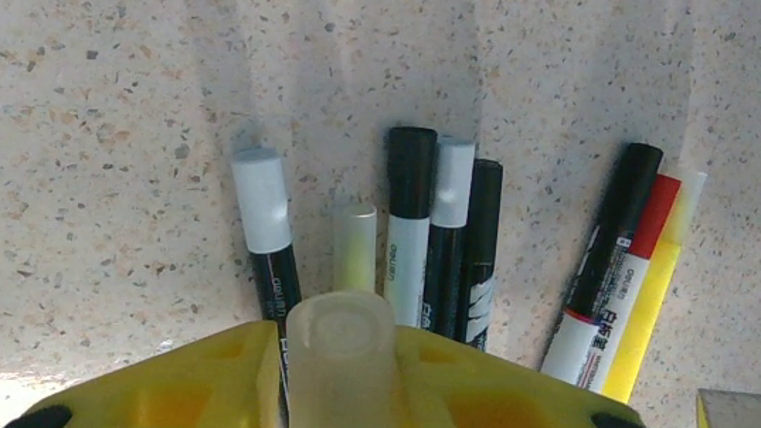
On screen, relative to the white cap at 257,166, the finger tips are lower.
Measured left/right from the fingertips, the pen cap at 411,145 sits 2.8 centimeters right.
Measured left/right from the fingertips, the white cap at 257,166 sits 2.2 centimeters left.
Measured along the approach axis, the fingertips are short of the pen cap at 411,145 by 10.4 centimeters.
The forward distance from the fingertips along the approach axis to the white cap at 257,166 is 8.0 centimeters.
